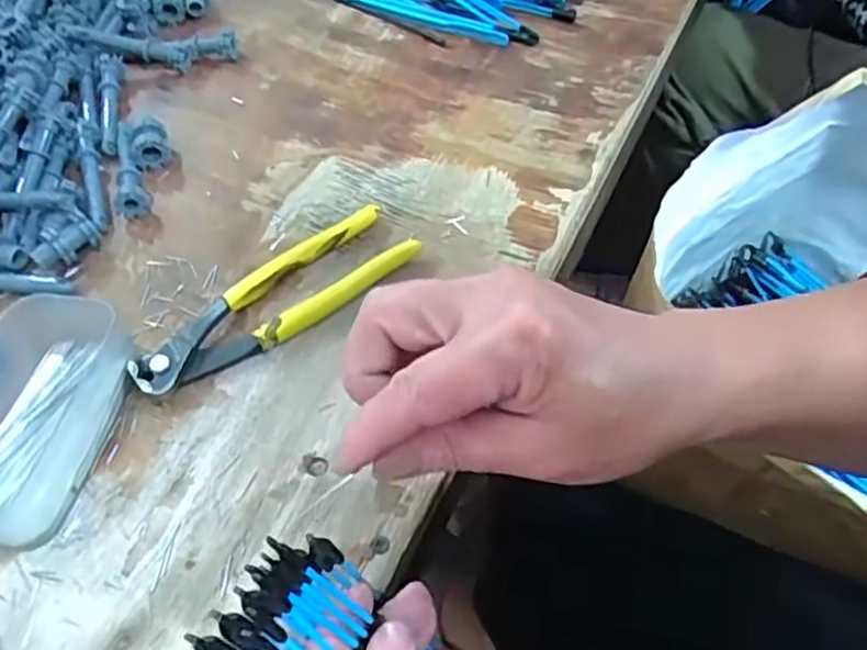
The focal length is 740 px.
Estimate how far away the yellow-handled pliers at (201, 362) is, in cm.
39.5
